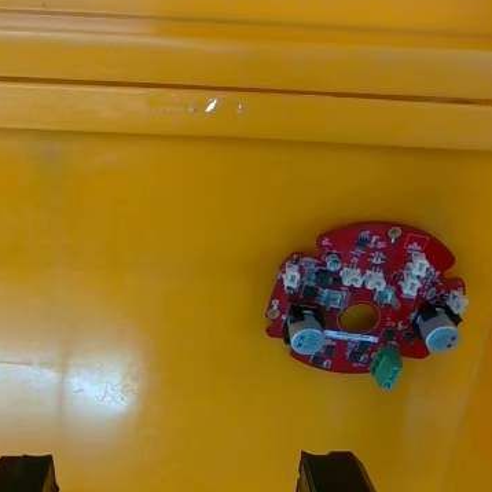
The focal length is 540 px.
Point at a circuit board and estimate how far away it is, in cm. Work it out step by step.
Location: (392, 271)
Edge pixels: (269, 320), (444, 277)
Size in the image = sqrt((444 - 269)^2 + (320 - 277)^2) = 180 px
Real size: about 8.5 cm
Distance = focal length * real size / size in the image = 540 * 8.5 / 180 = 25.5 cm
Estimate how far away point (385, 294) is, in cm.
25.7
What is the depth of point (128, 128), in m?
0.177
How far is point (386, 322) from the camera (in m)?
0.267
